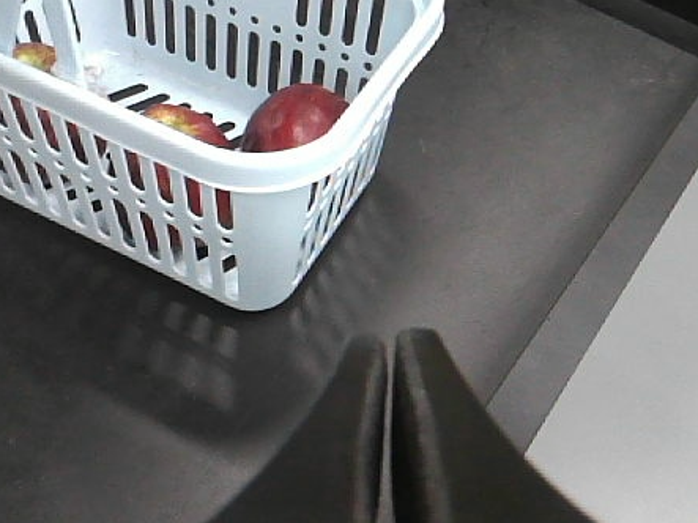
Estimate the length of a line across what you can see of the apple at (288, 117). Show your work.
Physical size ≈ 6.4 cm
Edge pixels: (244, 132), (344, 99)
Apparent size = √((344 − 244)² + (132 − 99)²) = 105 px
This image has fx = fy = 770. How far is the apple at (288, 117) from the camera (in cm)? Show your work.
Depth = focal length × physical size / apparent size = 770 × 6.4 / 105 = 46.9 cm
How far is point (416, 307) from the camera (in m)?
0.468
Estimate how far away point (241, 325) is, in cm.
44.2
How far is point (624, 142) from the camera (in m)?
0.586
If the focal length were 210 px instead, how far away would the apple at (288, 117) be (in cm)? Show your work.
Depth = focal length × physical size / apparent size = 210 × 6.4 / 105 = 12.8 cm
